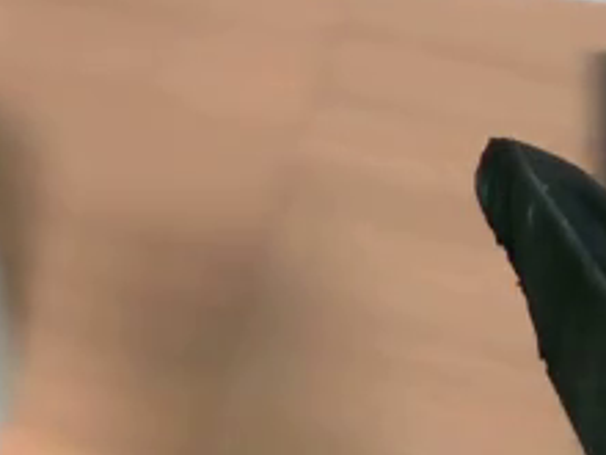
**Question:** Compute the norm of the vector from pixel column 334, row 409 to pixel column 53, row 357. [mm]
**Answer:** The distance is about 167 mm.

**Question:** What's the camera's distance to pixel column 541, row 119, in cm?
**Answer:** 68.1 cm, roughly.

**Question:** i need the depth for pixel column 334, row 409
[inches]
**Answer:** Depth: 21.2 in.

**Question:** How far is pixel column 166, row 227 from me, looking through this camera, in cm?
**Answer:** Roughly 60.9 cm.

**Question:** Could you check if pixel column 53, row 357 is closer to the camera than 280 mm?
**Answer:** No.

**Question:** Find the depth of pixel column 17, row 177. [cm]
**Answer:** It's roughly 62.3 cm from the lens.

